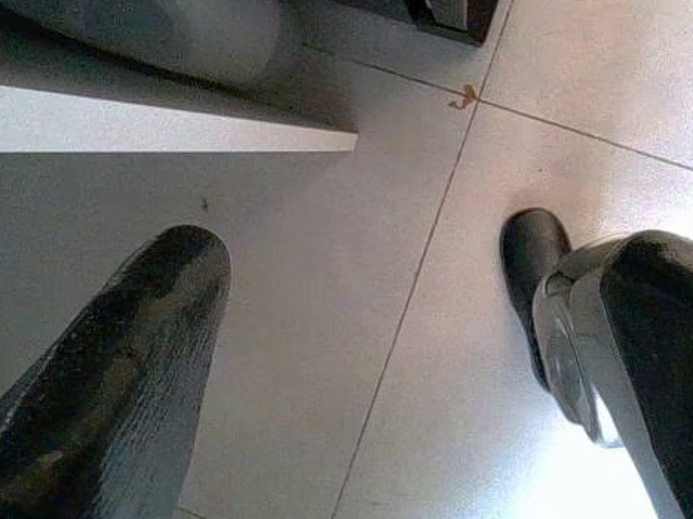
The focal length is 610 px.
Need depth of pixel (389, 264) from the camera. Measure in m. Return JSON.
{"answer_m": 0.650}
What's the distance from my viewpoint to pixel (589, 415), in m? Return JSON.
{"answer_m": 0.307}
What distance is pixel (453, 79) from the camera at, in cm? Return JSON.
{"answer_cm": 60.9}
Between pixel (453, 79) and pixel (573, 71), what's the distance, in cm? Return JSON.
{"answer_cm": 11.9}
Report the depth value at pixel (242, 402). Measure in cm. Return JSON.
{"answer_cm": 70.9}
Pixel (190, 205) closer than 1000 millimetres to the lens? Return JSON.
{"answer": true}
